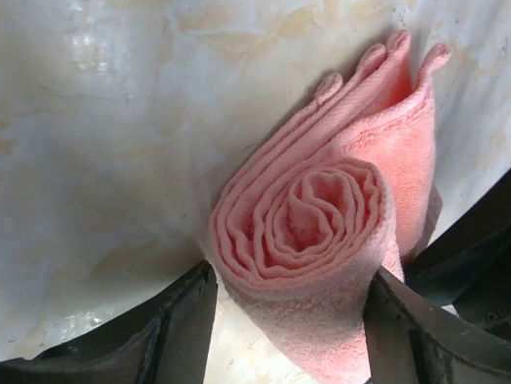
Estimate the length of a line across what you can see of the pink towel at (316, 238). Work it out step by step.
True size ~ 11.4 cm
Endpoints: (279, 349), (382, 44)
Size in pixels = sqrt((382 - 279)**2 + (349 - 44)**2) = 322 px
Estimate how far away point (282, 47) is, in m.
0.129
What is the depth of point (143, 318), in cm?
9.3
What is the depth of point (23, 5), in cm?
8.0
